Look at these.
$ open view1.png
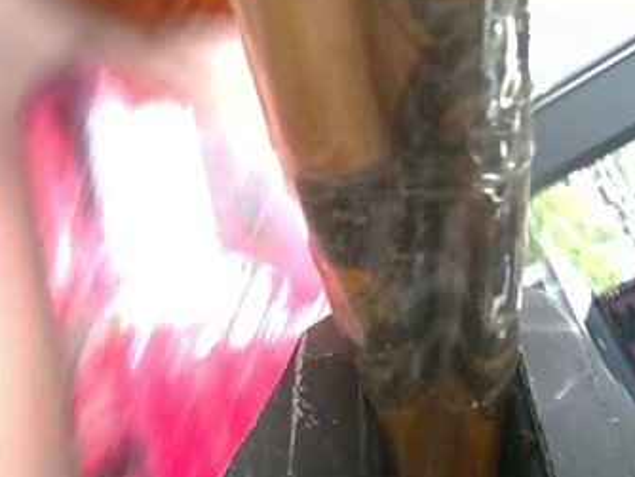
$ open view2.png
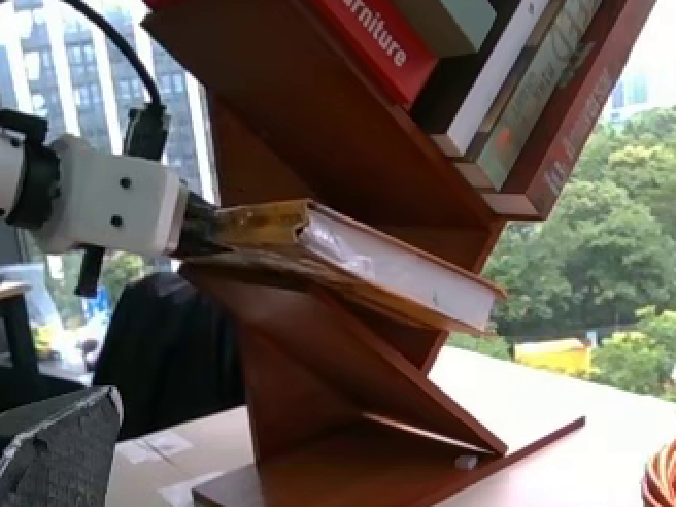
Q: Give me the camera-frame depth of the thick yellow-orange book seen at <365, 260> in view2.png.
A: 42.3 cm
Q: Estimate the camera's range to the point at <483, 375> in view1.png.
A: 6.2 cm
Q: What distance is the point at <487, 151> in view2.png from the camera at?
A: 46.7 cm
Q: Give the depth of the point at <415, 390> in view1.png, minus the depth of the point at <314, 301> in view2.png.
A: -43.3 cm
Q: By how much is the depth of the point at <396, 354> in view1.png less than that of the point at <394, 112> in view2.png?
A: 39.7 cm
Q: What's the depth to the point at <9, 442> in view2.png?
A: 7.4 cm
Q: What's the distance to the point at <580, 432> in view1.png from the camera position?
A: 6.1 cm
